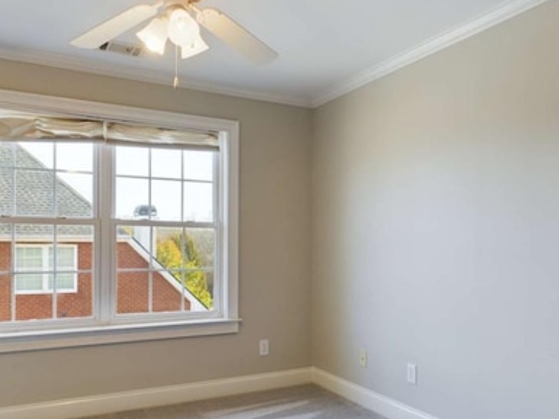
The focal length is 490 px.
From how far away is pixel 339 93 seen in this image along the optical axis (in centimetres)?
389

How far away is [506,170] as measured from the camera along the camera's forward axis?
8.48 ft

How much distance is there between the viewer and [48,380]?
3162 mm

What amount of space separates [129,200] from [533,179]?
265 cm

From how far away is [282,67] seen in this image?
11.5ft

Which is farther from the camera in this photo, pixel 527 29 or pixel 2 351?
pixel 2 351

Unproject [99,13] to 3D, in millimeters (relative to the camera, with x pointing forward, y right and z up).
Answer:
(2717, -979, 1059)

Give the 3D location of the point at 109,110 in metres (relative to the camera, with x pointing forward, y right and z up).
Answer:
(3.46, -1.19, 0.69)

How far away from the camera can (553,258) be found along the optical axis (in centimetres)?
231

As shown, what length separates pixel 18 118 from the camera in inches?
127

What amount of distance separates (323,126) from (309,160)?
0.31m

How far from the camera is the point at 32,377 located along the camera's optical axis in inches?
123

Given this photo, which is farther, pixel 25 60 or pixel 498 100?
pixel 25 60

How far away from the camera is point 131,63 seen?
342cm

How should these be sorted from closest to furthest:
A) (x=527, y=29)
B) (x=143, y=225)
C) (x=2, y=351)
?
1. (x=527, y=29)
2. (x=2, y=351)
3. (x=143, y=225)

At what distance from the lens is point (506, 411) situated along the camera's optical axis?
249 cm

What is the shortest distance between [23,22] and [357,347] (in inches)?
118

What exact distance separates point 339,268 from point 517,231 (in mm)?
1575

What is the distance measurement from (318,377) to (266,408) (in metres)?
0.72

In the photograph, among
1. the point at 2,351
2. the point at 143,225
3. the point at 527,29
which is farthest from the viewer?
the point at 143,225

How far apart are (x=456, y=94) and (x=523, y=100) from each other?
1.47 feet

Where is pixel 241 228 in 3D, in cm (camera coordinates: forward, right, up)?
(389, -30, -16)

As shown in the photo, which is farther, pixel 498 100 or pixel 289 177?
pixel 289 177
